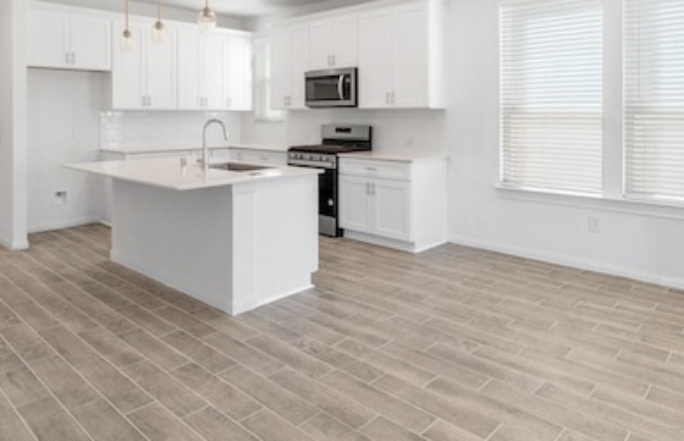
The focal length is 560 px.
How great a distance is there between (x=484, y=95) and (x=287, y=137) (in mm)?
2852

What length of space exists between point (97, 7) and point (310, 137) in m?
2.88

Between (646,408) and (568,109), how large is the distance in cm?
282

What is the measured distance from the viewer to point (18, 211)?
5.27m

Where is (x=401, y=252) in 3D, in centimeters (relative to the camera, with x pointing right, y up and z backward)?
(55, -28, -533)

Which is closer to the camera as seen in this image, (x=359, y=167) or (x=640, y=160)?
(x=640, y=160)

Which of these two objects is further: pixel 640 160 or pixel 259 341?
pixel 640 160

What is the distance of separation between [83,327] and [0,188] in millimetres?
2977

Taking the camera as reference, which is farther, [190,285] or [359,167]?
[359,167]

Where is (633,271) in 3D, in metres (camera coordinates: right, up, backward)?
(2.27, -0.38, -4.51)

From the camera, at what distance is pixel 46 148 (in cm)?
611

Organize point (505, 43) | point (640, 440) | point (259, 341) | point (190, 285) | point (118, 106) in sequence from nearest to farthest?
point (640, 440) → point (259, 341) → point (190, 285) → point (505, 43) → point (118, 106)

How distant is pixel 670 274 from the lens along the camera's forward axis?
14.2ft

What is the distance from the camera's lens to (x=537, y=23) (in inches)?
189

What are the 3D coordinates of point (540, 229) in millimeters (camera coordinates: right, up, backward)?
(1739, -63, -5018)

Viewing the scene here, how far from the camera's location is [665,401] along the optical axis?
2.65 metres

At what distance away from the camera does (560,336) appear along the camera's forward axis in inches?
132

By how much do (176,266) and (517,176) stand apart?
10.1ft

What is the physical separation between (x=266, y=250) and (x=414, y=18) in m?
2.81

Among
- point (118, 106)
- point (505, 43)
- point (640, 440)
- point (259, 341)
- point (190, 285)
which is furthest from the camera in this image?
point (118, 106)

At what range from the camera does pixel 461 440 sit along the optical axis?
2317mm

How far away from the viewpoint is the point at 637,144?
4391 millimetres

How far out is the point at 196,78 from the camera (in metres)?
6.78
